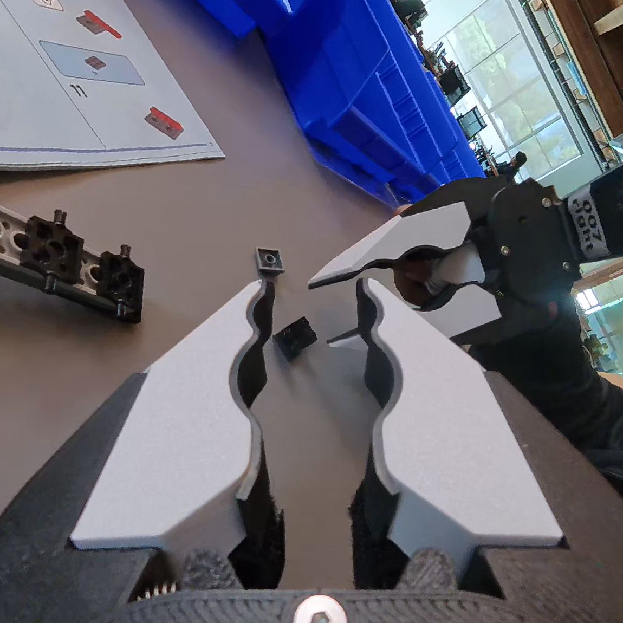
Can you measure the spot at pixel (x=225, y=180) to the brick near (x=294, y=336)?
10.9 centimetres
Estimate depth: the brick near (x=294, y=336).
23.8 centimetres
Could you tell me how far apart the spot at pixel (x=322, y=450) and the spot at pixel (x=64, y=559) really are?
17.8 centimetres
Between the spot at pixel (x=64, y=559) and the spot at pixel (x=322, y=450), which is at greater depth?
The spot at pixel (x=322, y=450)
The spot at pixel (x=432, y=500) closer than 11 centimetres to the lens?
Yes
